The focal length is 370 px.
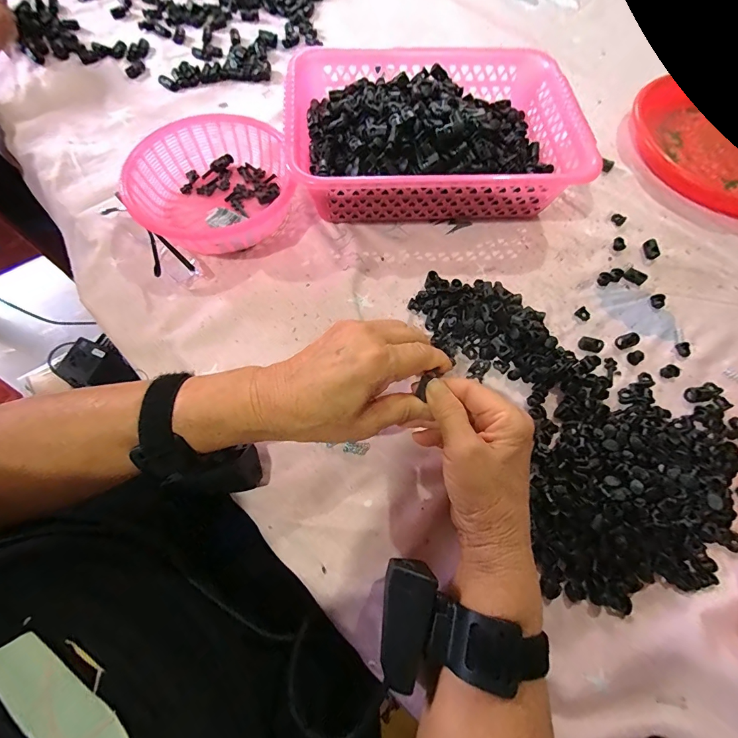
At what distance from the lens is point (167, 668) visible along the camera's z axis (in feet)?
0.895

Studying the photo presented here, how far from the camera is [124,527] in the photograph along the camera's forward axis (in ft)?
0.904

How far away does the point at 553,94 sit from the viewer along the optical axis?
42.3 cm

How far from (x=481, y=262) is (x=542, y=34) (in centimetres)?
48.7

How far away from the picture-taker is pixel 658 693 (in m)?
0.258

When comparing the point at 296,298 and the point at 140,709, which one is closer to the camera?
the point at 140,709

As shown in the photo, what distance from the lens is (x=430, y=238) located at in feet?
1.353

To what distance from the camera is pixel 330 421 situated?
0.790ft

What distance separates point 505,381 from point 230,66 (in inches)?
21.68

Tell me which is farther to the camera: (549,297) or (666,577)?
(549,297)

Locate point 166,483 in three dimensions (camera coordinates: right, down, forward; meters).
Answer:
(-0.156, 0.089, 0.288)

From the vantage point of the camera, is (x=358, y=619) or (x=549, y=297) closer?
(x=358, y=619)

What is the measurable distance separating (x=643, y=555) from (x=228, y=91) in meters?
0.677

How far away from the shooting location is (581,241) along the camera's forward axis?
419 millimetres

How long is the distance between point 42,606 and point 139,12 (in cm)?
75.7

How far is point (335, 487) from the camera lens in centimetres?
30.2

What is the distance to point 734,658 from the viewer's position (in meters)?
0.249

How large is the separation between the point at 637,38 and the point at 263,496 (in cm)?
86.3

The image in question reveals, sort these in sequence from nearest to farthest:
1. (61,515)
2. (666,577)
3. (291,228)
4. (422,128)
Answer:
(61,515), (666,577), (422,128), (291,228)

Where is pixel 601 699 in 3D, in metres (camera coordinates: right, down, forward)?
(0.155, 0.220, 0.249)

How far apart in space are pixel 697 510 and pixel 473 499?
203mm

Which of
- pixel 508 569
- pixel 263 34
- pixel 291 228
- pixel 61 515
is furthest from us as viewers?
pixel 263 34

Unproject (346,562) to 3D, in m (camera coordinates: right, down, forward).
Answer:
(-0.017, 0.147, 0.283)
